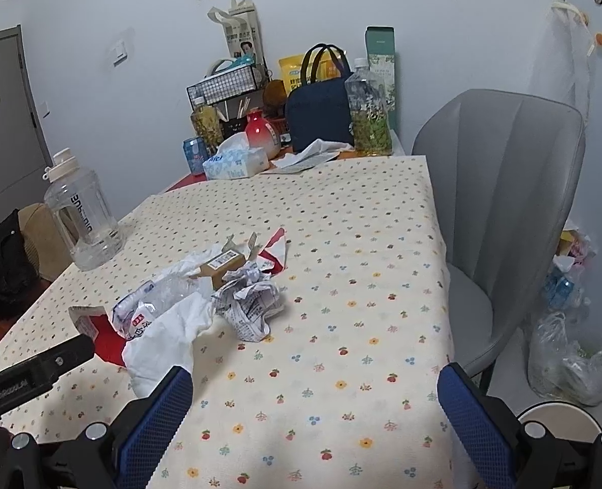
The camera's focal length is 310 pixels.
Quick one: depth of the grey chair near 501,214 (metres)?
0.569

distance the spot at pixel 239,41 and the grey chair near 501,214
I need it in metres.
0.952

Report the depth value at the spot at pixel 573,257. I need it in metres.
0.745

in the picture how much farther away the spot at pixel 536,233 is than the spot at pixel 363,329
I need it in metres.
0.173

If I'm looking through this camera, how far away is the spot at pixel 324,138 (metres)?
0.745

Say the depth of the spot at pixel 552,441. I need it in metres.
0.048

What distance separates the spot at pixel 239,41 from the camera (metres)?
0.883

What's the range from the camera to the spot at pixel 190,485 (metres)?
0.150

